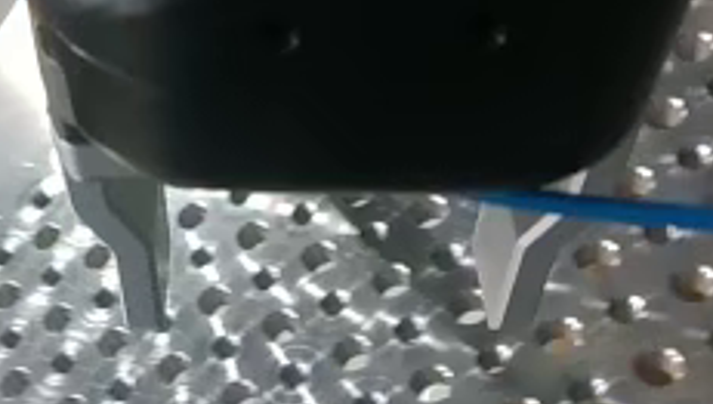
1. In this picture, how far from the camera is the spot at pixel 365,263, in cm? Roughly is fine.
23 centimetres.
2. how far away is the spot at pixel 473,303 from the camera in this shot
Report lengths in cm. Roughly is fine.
21 centimetres.
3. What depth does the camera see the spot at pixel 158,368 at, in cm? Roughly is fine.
22 centimetres.
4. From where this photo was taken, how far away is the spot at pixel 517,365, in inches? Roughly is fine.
8 inches.
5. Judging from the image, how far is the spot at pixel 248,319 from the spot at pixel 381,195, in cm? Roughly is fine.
4 centimetres.
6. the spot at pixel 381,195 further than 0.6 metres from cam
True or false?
False.
